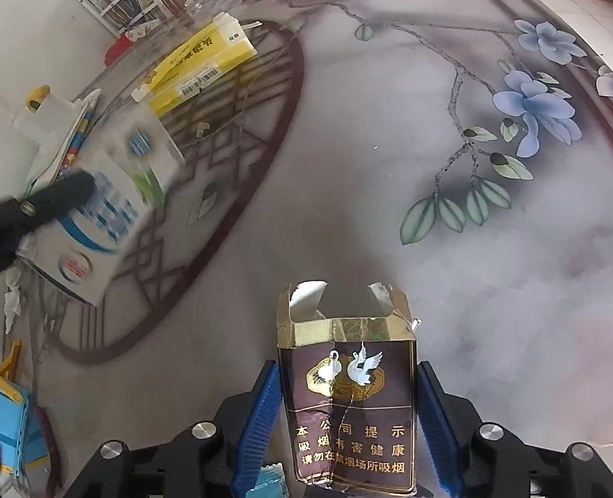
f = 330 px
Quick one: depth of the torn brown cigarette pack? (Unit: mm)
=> About 105 millimeters.
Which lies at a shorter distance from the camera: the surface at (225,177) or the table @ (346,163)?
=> The table @ (346,163) is in front.
